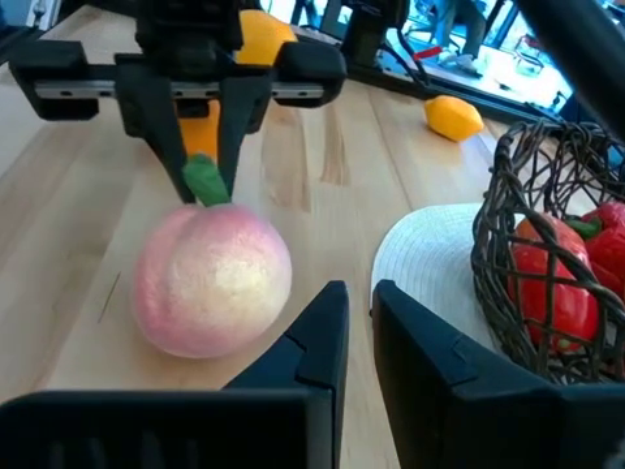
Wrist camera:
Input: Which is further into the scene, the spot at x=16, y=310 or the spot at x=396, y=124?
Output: spot at x=396, y=124
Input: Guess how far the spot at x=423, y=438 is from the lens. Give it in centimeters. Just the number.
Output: 7.8
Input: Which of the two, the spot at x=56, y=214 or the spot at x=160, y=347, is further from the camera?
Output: spot at x=56, y=214
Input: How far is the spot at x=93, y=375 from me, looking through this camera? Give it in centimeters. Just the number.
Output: 19.8
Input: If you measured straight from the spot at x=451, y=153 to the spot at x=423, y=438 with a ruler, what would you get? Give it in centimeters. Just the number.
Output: 47.2
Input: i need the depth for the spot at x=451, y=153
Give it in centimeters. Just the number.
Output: 50.5
